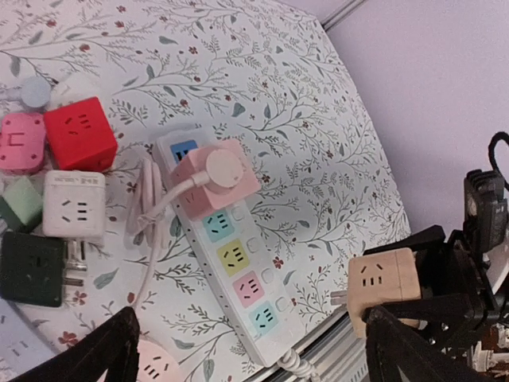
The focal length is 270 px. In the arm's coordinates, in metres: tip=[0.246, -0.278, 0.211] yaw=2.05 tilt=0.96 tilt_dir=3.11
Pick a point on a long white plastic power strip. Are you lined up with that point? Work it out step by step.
Long white plastic power strip: at (250, 292)
Spot straight below the gripper: (138, 295)
Offset right in the picture ≈ 0.120 m
Offset up in the picture ≈ 0.010 m
Picture right, in the arm's axes = (cos(yaw), sin(yaw)) = (cos(2.05), sin(2.05)) = (-0.461, 0.887)
Picture up, in the arm's axes = (-sin(yaw), cos(yaw)) = (-0.887, -0.461)
Move = offset right * picture right + offset up * picture up = 0.120 * (-0.461, 0.887) + 0.010 * (-0.887, -0.461) = (-0.064, 0.102) m
Goal = tip + move = (0.246, -0.278) + (-0.064, 0.102) = (0.182, -0.176) m
Distance to move = sqrt((-0.064)^2 + 0.102^2) = 0.120 m
Lined up (within 0.02 m)? 0.120 >= 0.02, so no
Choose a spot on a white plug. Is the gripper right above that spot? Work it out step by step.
White plug: at (75, 194)
Spot straight below the gripper: (138, 295)
Offset right in the picture ≈ -0.077 m
Offset up in the picture ≈ 0.080 m
Picture right, in the arm's axes = (cos(yaw), sin(yaw)) = (cos(2.05), sin(2.05)) = (-0.461, 0.887)
Picture up, in the arm's axes = (-sin(yaw), cos(yaw)) = (-0.887, -0.461)
Move = offset right * picture right + offset up * picture up = -0.077 * (-0.461, 0.887) + 0.080 * (-0.887, -0.461) = (-0.035, -0.105) m
Goal = tip + move = (0.246, -0.278) + (-0.035, -0.105) = (0.211, -0.383) m
Distance to move = sqrt((-0.035)^2 + (-0.105)^2) = 0.111 m
Lined up (within 0.02 m)? 0.111 >= 0.02, so no
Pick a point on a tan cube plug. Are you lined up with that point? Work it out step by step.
Tan cube plug: at (382, 278)
Spot straight below the gripper: (138, 295)
Offset right in the picture ≈ 0.138 m
Offset up in the picture ≈ 0.018 m
Picture right, in the arm's axes = (cos(yaw), sin(yaw)) = (cos(2.05), sin(2.05)) = (-0.461, 0.887)
Picture up, in the arm's axes = (-sin(yaw), cos(yaw)) = (-0.887, -0.461)
Move = offset right * picture right + offset up * picture up = 0.138 * (-0.461, 0.887) + 0.018 * (-0.887, -0.461) = (-0.080, 0.114) m
Goal = tip + move = (0.246, -0.278) + (-0.080, 0.114) = (0.166, -0.164) m
Distance to move = sqrt((-0.080)^2 + 0.114^2) = 0.139 m
Lined up (within 0.02 m)? 0.139 >= 0.02, so no
